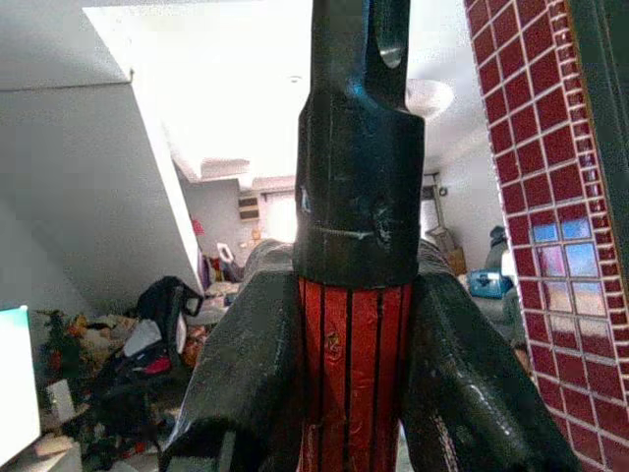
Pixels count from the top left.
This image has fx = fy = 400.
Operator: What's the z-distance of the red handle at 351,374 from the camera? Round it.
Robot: 7 centimeters
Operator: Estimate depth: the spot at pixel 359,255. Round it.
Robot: 6 centimeters
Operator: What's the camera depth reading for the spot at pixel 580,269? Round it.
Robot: 48 centimeters
